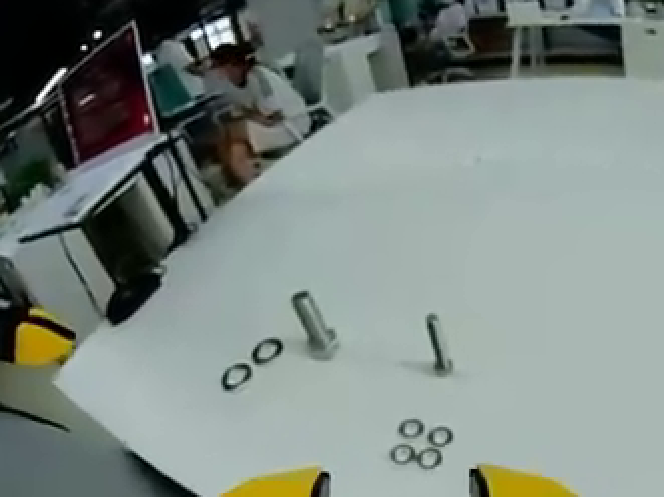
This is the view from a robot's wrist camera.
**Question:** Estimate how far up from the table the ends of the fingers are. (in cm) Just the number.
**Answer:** 15.1

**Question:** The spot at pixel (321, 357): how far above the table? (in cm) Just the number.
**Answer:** 0.0

